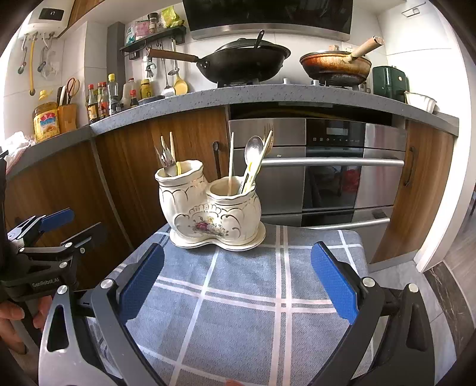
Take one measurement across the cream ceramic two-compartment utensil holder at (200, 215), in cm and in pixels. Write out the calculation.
Real size ≈ 15.8 cm
Edge pixels: (164, 214), (257, 197)
Size in pixels = sqrt((257 - 164)^2 + (214 - 197)^2) = 95 px
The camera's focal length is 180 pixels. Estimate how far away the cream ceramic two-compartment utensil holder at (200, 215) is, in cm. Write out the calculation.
Depth = focal length * real size / size in pixels = 180 * 15.8 / 95 = 29.9 cm
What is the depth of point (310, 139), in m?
0.437
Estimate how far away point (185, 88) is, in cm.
85.1
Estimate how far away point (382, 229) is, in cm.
53.0
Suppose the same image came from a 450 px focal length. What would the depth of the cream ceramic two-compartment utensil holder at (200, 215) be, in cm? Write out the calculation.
Depth = focal length * real size / size in pixels = 450 * 15.8 / 95 = 74.8 cm
